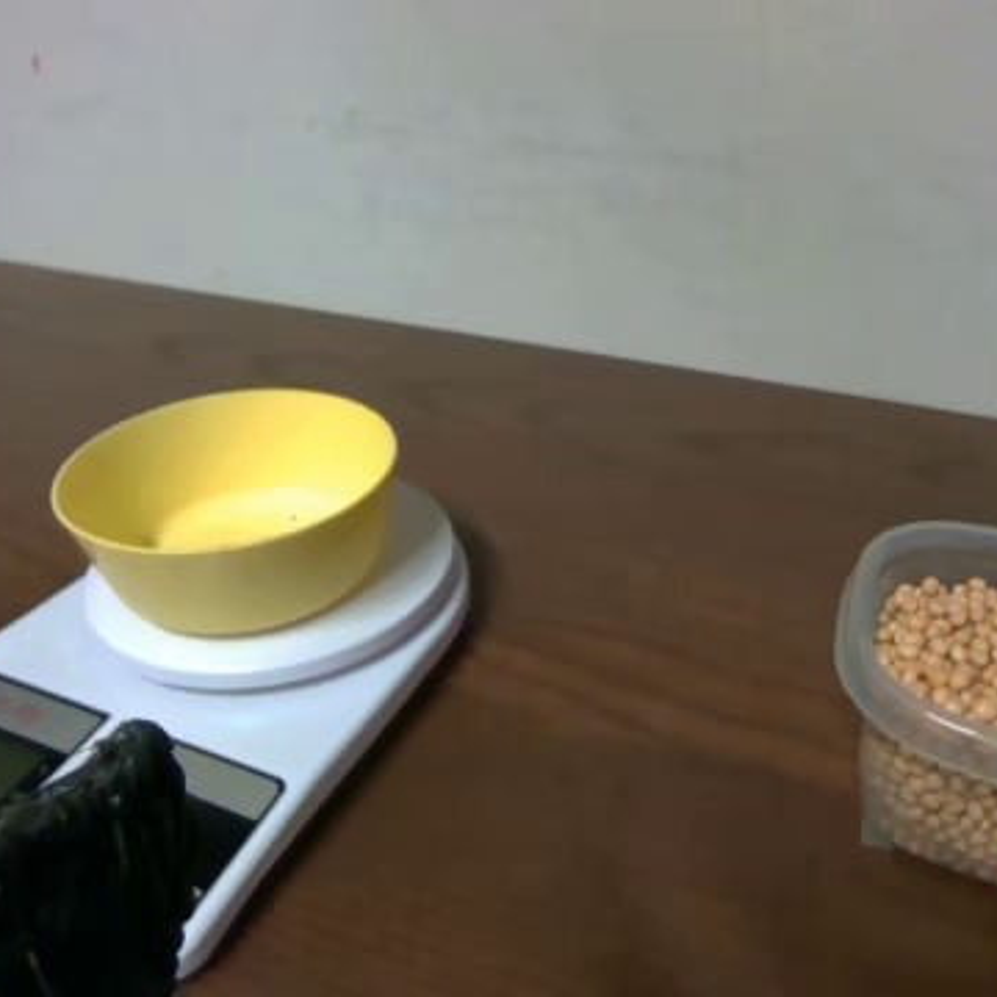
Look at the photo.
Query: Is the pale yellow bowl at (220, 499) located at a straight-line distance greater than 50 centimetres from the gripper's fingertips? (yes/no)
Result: no
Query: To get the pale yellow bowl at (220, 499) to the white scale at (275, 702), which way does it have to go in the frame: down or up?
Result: down
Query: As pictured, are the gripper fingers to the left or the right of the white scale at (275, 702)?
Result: right
